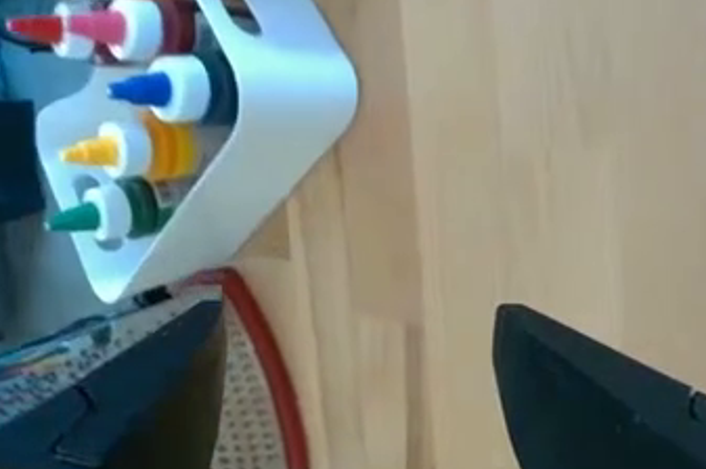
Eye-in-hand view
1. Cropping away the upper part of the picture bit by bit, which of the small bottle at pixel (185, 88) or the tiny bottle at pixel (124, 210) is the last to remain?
the tiny bottle
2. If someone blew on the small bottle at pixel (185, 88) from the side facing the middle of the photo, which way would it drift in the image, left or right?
left
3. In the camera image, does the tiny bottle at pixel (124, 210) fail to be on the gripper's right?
yes
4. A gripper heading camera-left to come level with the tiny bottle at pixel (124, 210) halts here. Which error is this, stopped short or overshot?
stopped short
